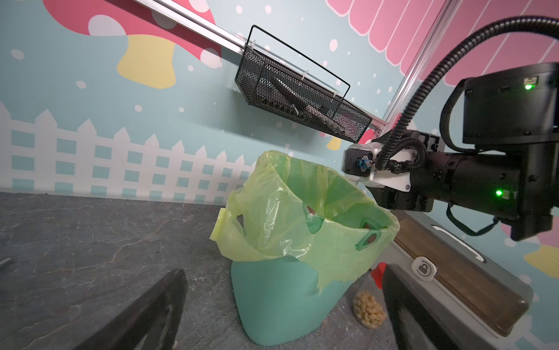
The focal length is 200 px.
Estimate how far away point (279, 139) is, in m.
0.669
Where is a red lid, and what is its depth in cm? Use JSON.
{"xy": [377, 272], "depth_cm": 44.0}
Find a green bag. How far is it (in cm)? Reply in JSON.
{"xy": [311, 218], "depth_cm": 22.6}
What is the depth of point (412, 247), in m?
0.556
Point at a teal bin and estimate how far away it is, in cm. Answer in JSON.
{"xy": [282, 308], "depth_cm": 28.8}
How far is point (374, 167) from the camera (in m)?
0.241
